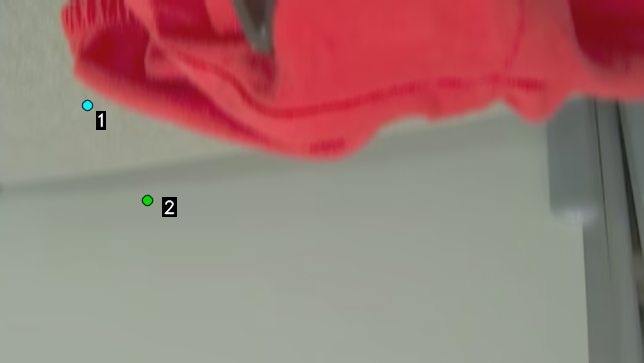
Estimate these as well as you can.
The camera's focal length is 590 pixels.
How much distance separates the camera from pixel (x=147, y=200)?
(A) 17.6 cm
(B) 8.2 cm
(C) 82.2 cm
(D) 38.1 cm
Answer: C
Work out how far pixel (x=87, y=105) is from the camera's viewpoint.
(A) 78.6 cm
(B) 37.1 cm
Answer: B
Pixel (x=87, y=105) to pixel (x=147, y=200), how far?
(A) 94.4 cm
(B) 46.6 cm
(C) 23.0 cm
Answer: B
